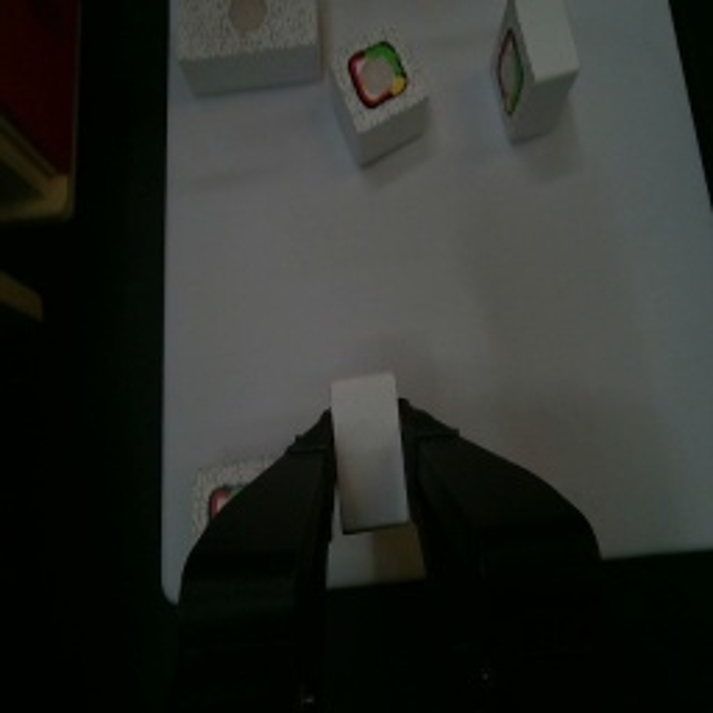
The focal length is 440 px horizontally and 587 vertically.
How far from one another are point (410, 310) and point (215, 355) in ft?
0.280

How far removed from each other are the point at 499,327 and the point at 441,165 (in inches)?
2.40

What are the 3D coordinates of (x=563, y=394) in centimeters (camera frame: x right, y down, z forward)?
(8.7, 1.1, 18.3)

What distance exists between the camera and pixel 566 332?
18.6 centimetres

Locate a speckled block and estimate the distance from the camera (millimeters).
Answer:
[252,37], 187 millimeters

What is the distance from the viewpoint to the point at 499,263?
19.1 centimetres

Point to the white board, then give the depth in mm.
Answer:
[572, 338], 186 mm

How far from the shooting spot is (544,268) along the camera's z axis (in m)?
0.190

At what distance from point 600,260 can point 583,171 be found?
3.2 cm

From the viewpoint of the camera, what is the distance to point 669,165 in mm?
195

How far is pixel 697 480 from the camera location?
17.8 cm

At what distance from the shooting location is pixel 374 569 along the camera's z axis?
0.176m

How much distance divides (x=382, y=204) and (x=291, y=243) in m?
0.043

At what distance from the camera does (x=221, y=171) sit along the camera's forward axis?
0.200 meters

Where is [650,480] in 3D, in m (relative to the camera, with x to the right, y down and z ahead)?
(0.121, 0.037, 0.178)

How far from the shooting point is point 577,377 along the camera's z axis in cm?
18.4
